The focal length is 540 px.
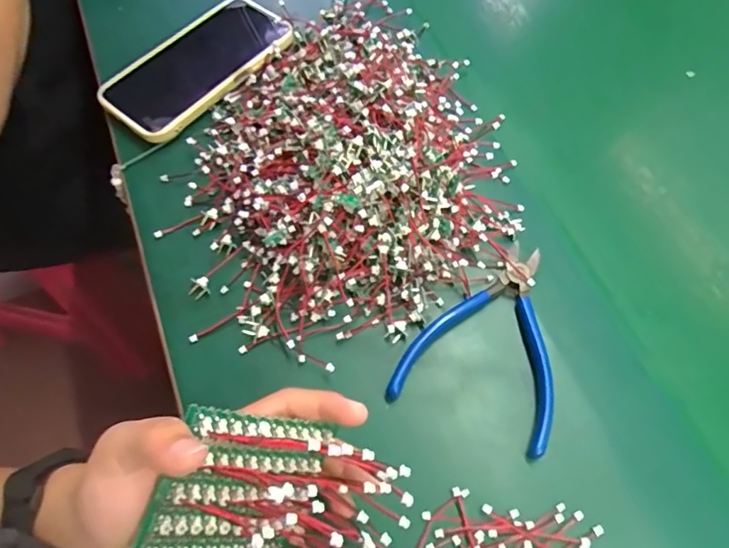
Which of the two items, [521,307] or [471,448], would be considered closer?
[471,448]

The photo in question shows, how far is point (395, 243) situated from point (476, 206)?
0.078m

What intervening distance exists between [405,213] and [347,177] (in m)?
0.047

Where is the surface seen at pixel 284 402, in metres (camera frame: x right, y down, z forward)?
(-0.042, 0.067, 0.284)

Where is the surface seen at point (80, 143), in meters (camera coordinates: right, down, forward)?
(-0.248, -0.114, 0.475)

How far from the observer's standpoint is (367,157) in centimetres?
37.9

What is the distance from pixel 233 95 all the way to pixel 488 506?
1.208ft

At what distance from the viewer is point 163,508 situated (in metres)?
0.257

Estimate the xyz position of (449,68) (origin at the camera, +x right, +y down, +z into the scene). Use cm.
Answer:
(7.5, -17.9, 47.5)

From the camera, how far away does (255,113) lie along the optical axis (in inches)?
17.08

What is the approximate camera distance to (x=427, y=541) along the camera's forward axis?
314mm

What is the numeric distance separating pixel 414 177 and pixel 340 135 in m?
0.062

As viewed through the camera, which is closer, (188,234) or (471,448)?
(471,448)

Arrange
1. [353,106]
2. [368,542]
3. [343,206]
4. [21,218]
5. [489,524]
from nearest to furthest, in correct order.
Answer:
[368,542] → [489,524] → [343,206] → [353,106] → [21,218]

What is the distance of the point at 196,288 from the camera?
1.254 feet

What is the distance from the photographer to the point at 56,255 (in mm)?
551

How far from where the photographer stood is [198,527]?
10.42 inches

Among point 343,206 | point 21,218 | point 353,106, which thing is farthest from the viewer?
point 21,218

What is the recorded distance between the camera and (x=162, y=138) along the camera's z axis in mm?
438

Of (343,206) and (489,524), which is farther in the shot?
(343,206)

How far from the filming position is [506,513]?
1.050 ft

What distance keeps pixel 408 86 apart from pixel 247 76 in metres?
0.145

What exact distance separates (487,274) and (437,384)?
0.294 ft
